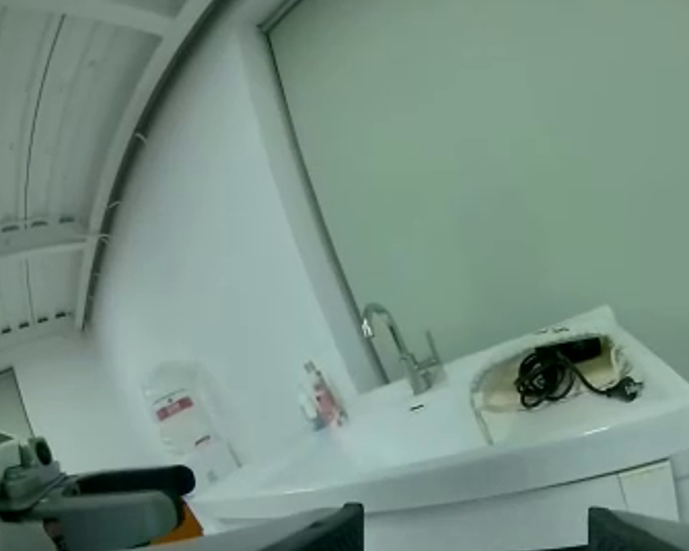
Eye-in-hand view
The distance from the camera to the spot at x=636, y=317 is 56.3 centimetres.
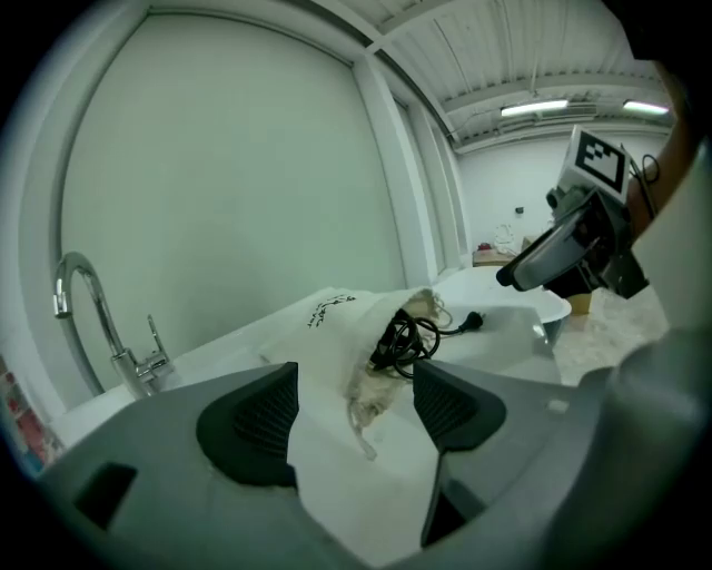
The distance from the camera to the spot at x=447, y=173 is 210.9 centimetres.
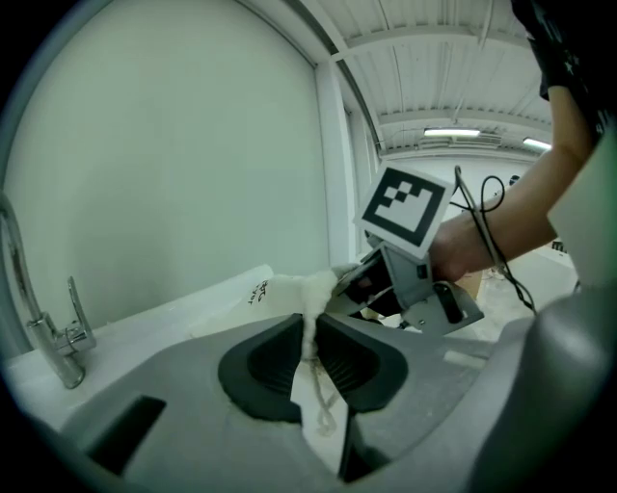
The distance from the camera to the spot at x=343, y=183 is 107.5 centimetres.
